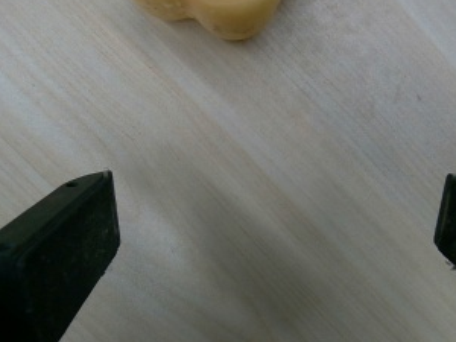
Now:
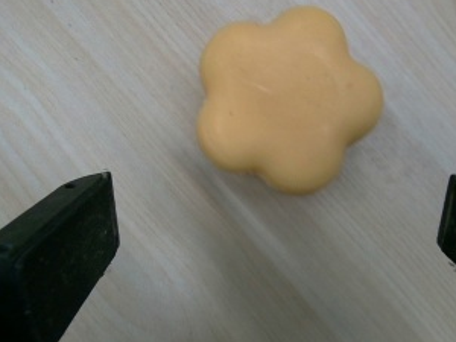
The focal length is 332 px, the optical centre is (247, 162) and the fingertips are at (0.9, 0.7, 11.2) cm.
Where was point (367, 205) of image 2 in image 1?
[323, 60]
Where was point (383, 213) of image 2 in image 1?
[342, 67]
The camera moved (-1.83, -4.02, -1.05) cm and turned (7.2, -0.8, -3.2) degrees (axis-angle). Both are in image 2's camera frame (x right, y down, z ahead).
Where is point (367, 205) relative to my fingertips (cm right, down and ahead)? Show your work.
In image 1: (323, 60)
Lens distortion: small
Without the rotation = (323, 60) rotated by (-7.2, 0.8, 3.2) degrees = (330, 108)
Disparity in y = 108 - 205 = -97 px
Pixels from centre = 108 - 162 = -54 px
Depth = (focal length * move down - pixels from centre * move ahead) / disparity = (332 * (-4.02) - (-54) * (-1.05)) / (-97) = (-1334.64 - 56.7) / (-97) = -1391.34 / (-97) = 14.3 cm
Right of the camera = (x - centre x) * depth / focal length = (367 - 247) * 14.3 / 332 = 5.2 cm
Down from the camera = (y - centre y) * depth / focal length = (205 - 162) * 14.3 / 332 = 1.9 cm
Offset = (right, down, depth) - fingertips = (5.2, 1.9, 14.3) - (0.9, 0.7, 11.2) = (4.3, 1.2, 3.1) cm
If I closed now, would that point be between the fingertips? no
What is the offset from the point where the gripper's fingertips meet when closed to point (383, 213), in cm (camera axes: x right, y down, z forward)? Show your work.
In image 1: (342, 67)
Lens distortion: small
Without the rotation = (342, 67) rotated by (-7.2, 0.8, 3.2) degrees = (348, 116)
Disparity in y = 116 - 213 = -97 px
Pixels from centre = 116 - 162 = -46 px
Depth = (focal length * move down - pixels from centre * move ahead) / disparity = (332 * (-4.02) - (-46) * (-1.05)) / (-97) = (-1334.64 - 48.3) / (-97) = -1382.94 / (-97) = 14.3 cm
Right of the camera = (x - centre x) * depth / focal length = (383 - 247) * 14.3 / 332 = 5.9 cm
Down from the camera = (y - centre y) * depth / focal length = (213 - 162) * 14.3 / 332 = 2.2 cm
Offset = (right, down, depth) - fingertips = (5.9, 2.2, 14.3) - (0.9, 0.7, 11.2) = (5.0, 1.5, 3.1) cm
If I closed now, would that point be between the fingertips? no
